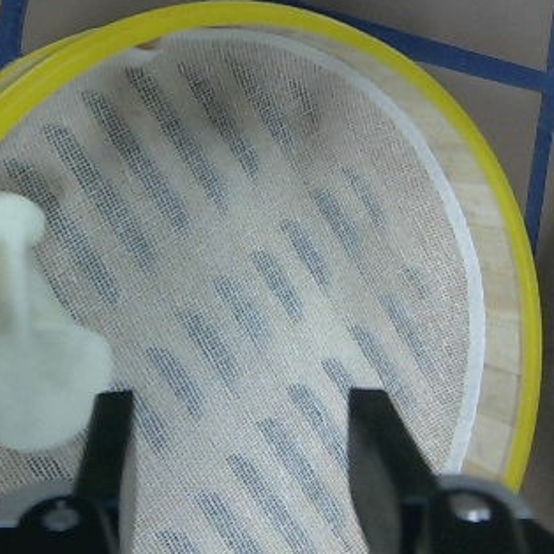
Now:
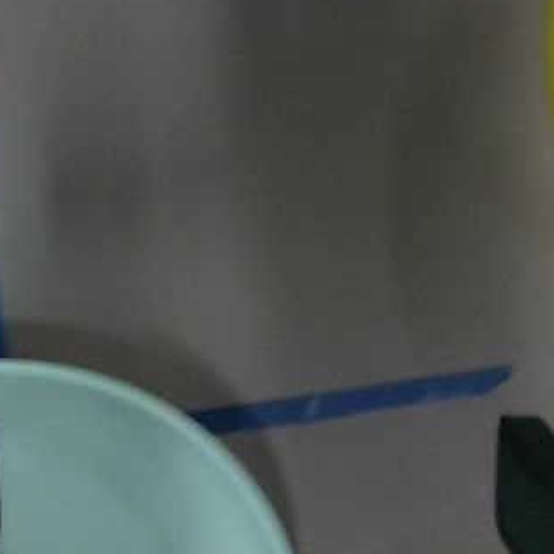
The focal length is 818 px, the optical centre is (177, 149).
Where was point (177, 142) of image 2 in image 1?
out of view
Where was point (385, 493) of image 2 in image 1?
out of view
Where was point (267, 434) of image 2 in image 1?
out of view
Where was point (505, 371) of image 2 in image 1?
out of view
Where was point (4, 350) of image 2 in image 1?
out of view
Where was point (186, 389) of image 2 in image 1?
out of view
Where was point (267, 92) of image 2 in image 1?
out of view
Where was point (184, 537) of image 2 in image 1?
out of view
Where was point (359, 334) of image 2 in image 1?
out of view
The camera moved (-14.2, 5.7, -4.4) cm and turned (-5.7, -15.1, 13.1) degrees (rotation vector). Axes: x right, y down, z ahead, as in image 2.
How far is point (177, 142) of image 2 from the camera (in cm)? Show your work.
Match in image 1: out of view, so can't triangulate
Depth: about 28.6 cm
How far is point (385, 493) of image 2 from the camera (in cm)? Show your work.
Match in image 1: out of view, so can't triangulate
Depth: about 30.5 cm
